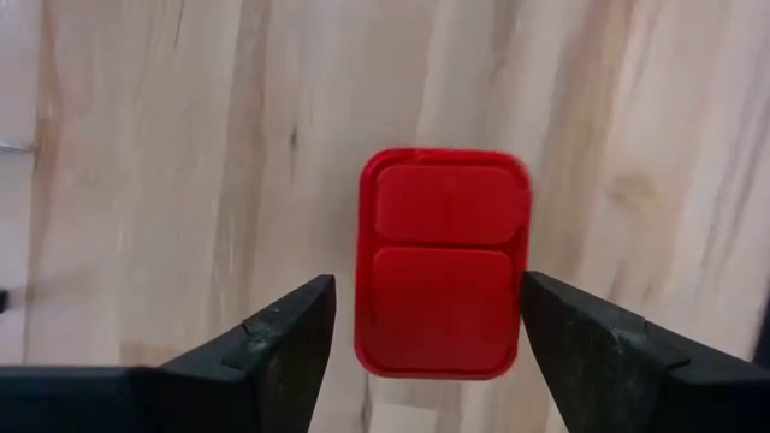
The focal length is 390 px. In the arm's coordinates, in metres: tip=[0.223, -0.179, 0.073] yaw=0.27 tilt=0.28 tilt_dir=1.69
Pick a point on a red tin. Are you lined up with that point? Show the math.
Red tin: pixel (442, 261)
Where the gripper would land: (423, 287)
Gap right in the picture ≈ 0.004 m
Gap up in the picture ≈ 0.008 m
Picture right, in the arm's axes = (cos(yaw), sin(yaw)) = (cos(0.27), sin(0.27)) = (0.964, 0.267)
Picture up, in the arm's axes = (-sin(yaw), cos(yaw)) = (-0.267, 0.964)
Move = gap right × picture right + gap up × picture up = 0.004 × (0.964, 0.267) + 0.008 × (-0.267, 0.964) = (0.002, 0.009) m
Target = tip + move = (0.223, -0.179) + (0.002, 0.009) = (0.225, -0.170) m
Length of the move = √(0.002² + 0.009²) = 0.009 m
Lined up (within 0.02 m)? 0.009 < 0.02, so yes
